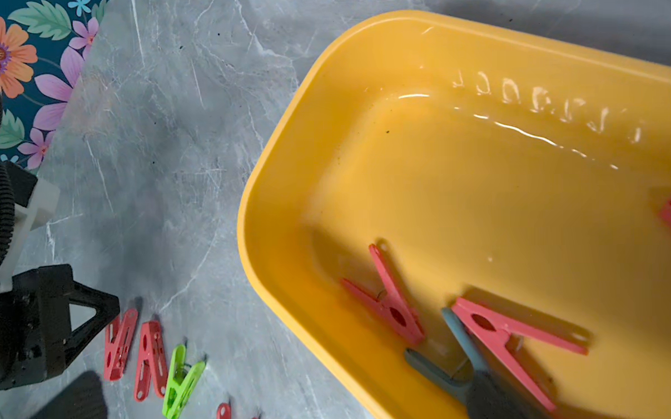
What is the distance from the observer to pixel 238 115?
1.040ft

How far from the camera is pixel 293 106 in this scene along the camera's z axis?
211 mm

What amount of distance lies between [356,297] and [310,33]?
7.91 inches

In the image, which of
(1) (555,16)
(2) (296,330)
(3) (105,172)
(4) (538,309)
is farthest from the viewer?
(3) (105,172)

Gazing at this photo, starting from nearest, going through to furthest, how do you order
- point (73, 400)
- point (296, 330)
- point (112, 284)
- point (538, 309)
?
point (73, 400), point (296, 330), point (538, 309), point (112, 284)

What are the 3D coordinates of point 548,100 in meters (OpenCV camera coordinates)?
(0.102, -0.051, 0.199)

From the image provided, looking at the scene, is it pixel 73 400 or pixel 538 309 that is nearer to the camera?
pixel 73 400

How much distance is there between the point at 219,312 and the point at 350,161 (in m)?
0.146

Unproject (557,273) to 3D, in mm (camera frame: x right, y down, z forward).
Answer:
(106, 28, 206)

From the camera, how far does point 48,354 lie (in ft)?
0.654

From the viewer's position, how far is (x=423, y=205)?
9.33 inches

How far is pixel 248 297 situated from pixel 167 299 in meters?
0.085

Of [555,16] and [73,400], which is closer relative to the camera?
[73,400]

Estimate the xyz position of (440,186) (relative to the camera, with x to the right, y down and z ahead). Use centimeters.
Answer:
(6.0, -1.3, 23.6)

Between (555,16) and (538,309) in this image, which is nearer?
(538,309)

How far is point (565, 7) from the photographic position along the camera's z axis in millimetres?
234

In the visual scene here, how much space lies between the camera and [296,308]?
0.198 metres

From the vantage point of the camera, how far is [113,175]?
0.372 m

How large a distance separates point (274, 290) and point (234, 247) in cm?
10.3

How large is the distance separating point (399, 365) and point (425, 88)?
0.504 feet

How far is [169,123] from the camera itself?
35.1cm

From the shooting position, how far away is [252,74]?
320mm

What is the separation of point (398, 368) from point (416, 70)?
158 millimetres
